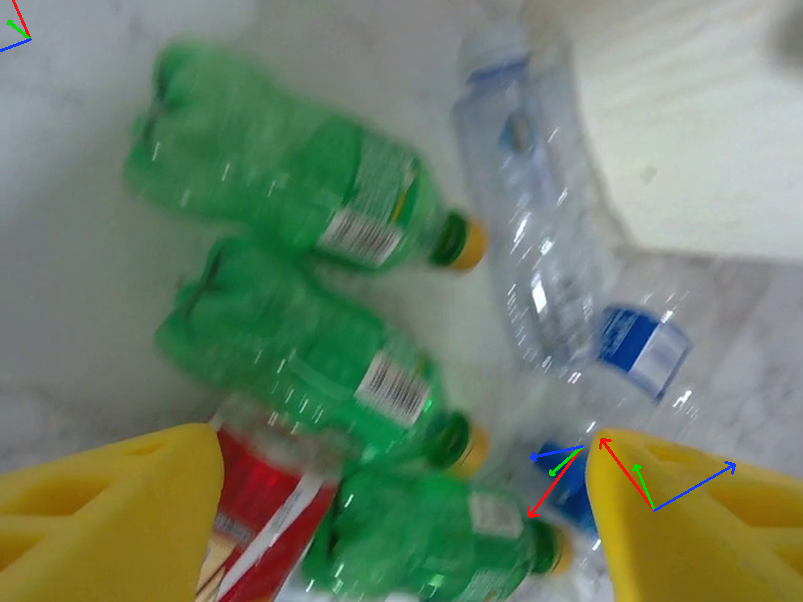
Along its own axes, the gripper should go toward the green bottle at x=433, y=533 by 1 inch right and 5 inches down.
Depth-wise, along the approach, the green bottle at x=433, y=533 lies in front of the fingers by 3 inches.
